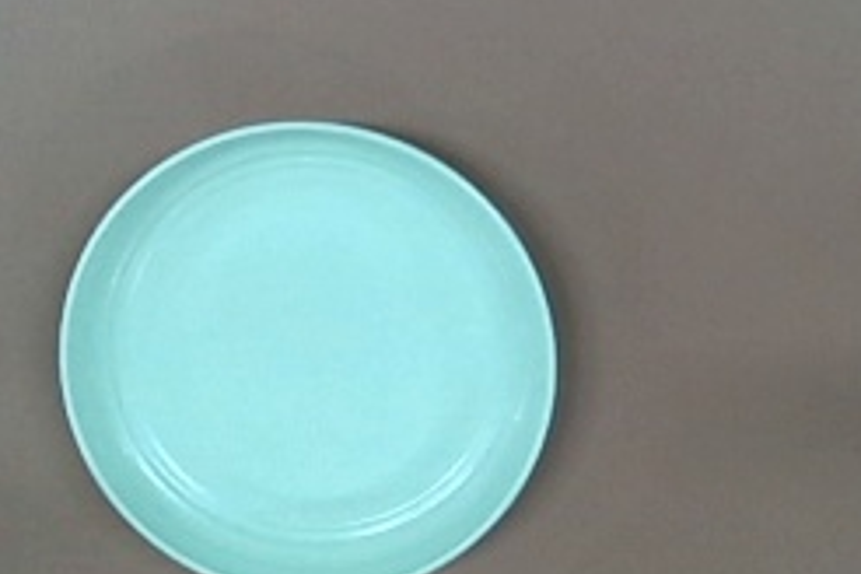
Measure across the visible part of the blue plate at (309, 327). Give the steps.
Physical size ~ 19.8 cm
Edge pixels: (61, 360), (554, 360)
Size in pixels = 554 - 61 = 493 px
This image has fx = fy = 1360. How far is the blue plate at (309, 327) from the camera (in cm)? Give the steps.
Depth = focal length * physical size / size in pixels = 1360 * 19.8 / 493 = 54.6 cm
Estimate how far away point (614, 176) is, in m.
0.544
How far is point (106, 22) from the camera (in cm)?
54.4
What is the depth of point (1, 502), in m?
0.585
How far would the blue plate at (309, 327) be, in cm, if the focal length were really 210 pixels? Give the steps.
Depth = focal length * physical size / size in pixels = 210 * 19.8 / 493 = 8.4 cm
